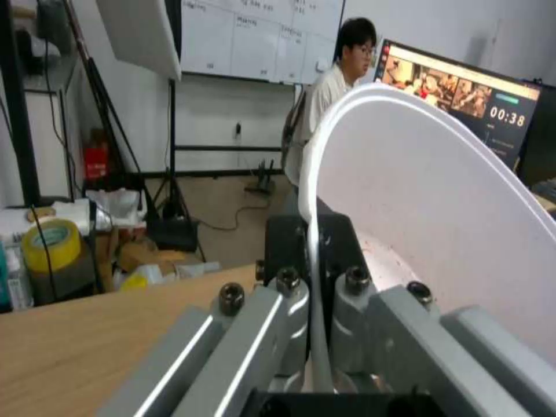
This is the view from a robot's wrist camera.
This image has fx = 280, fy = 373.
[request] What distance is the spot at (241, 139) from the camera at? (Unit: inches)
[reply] It's 116.7 in away.
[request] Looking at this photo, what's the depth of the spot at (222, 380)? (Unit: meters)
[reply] 0.063 m, roughly.
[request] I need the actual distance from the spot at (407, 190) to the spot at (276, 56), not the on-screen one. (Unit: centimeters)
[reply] It's about 270.8 cm.
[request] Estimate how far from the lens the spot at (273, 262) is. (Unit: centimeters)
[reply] Close to 10.4 cm.
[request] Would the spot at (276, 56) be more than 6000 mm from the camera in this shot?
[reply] No
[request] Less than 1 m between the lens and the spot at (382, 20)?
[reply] No
